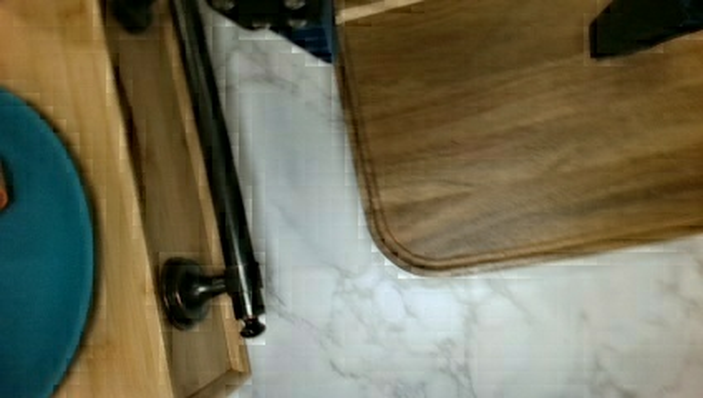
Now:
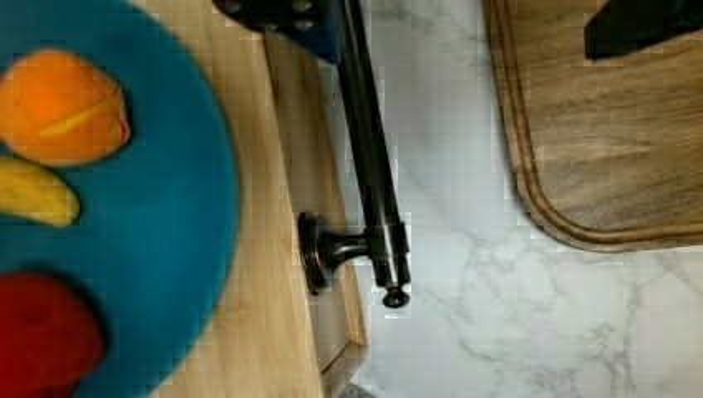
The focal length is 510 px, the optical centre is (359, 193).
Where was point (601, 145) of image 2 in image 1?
[432, 187]
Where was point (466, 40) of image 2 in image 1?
[325, 100]
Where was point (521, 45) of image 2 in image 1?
[366, 105]
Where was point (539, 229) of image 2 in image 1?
[389, 260]
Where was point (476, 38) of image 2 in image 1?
[332, 99]
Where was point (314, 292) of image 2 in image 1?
[178, 328]
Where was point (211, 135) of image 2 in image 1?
[72, 200]
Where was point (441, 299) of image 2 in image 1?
[313, 326]
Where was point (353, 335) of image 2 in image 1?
[234, 364]
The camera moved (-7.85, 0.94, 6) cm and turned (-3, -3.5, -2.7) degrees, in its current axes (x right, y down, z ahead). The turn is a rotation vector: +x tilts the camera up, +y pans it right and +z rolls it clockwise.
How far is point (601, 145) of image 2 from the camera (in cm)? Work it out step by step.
Match in image 1: (432, 187)
Lens distortion: small
Without the rotation = (432, 187) rotated by (3, 3.5, 2.7) degrees = (465, 164)
Parallax in x = 465 - 601 = -136 px
Pixels from centre = 465 - 359 = 106 px
Depth = (focal length × move right - pixels from centre × move ahead) / parallax = (510 × (-7.85) - 106 × 6) / (-136) = (-4003.5 - 636) / (-136) = -4639.5 / (-136) = 34.1 cm
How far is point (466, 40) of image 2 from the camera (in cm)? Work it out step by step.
Match in image 1: (325, 100)
Lens distortion: small
Without the rotation = (325, 100) rotated by (3, 3.5, 2.7) degrees = (361, 72)
Parallax in x = 361 - 466 = -105 px
Pixels from centre = 361 - 359 = 2 px
Depth = (focal length × move right - pixels from centre × move ahead) / parallax = (510 × (-7.85) - 2 × 6) / (-105) = (-4003.5 - 12) / (-105) = -4015.5 / (-105) = 38.2 cm
